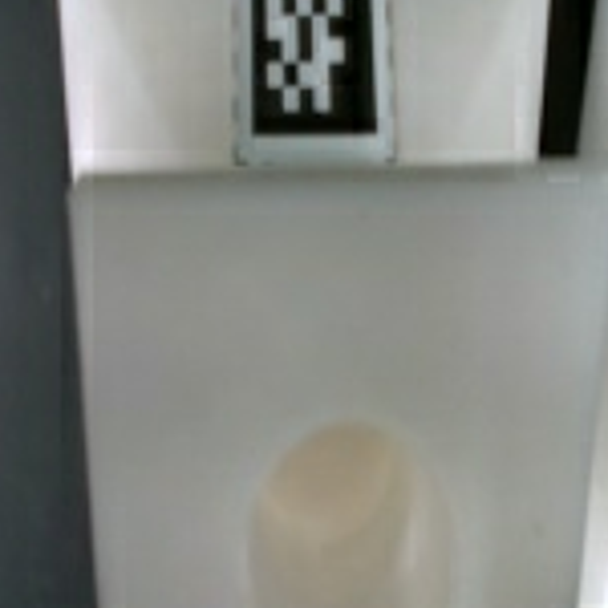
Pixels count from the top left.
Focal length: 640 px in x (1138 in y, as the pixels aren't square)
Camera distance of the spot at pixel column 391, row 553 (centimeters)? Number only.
8.2

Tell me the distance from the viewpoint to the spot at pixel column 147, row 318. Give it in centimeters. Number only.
6.8

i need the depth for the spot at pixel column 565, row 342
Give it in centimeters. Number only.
7.2

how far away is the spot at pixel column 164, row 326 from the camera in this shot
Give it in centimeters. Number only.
6.8

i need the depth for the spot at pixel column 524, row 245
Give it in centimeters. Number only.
7.0

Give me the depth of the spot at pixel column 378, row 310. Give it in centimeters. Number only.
7.0

